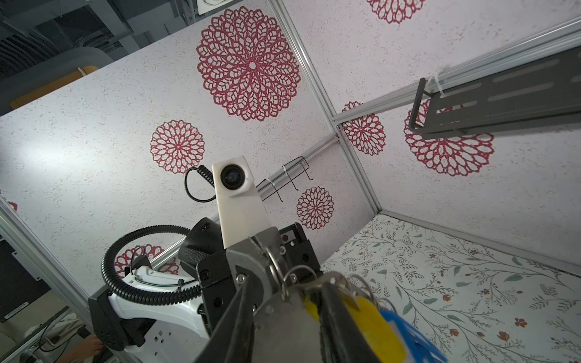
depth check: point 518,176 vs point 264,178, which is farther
point 264,178
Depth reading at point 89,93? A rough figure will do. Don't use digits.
six hundred sixteen millimetres
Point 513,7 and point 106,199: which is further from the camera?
point 106,199
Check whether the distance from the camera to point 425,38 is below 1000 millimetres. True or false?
true
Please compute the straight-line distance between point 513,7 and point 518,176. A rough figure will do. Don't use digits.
three hundred one millimetres
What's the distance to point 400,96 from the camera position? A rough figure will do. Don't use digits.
five hundred twenty-nine millimetres
